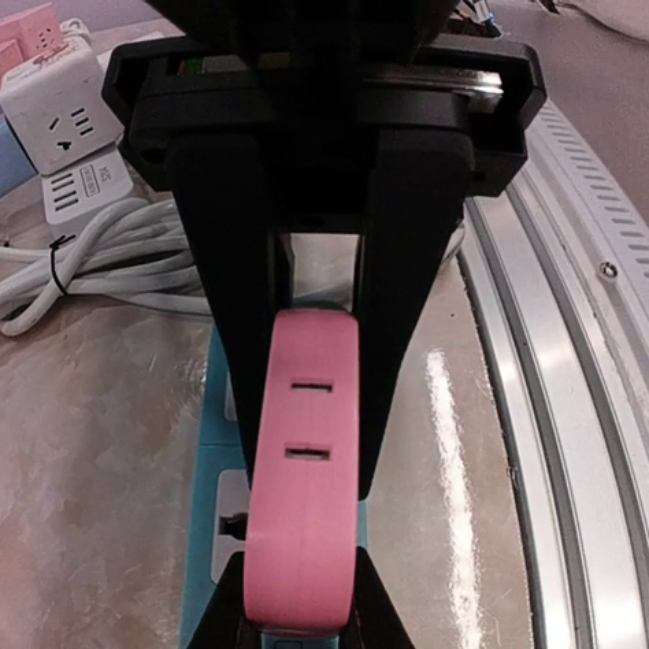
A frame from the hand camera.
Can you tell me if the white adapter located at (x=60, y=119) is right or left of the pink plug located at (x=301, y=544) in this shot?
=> Left.
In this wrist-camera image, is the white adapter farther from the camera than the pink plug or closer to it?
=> Farther.
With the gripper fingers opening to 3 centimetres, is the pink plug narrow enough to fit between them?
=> Yes.
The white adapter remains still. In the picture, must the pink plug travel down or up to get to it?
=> Up.
